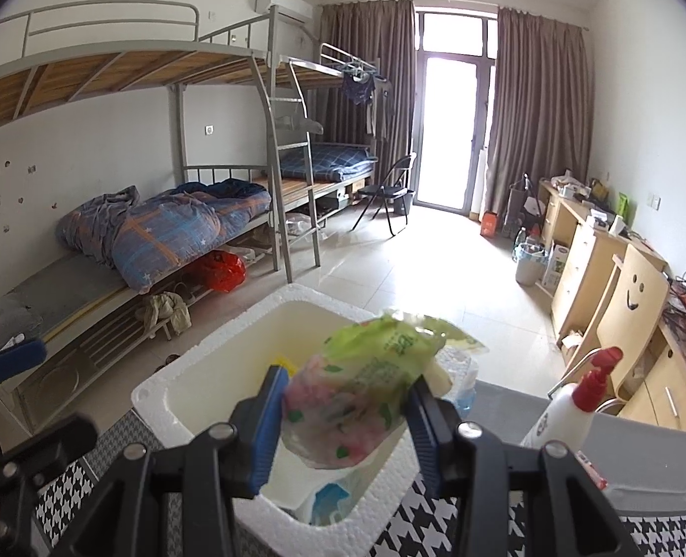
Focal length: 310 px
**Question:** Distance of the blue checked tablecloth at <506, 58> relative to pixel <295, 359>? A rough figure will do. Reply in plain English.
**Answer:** The camera can't see the blue checked tablecloth from here.

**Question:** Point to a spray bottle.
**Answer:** <572, 408>

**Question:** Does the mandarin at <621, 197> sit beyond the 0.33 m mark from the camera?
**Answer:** I don't see a mandarin.

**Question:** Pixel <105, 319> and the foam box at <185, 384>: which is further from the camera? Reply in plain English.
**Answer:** My answer is pixel <105, 319>.

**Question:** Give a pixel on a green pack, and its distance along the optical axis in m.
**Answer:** <358, 389>, 0.1 m

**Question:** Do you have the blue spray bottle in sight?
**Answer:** No.

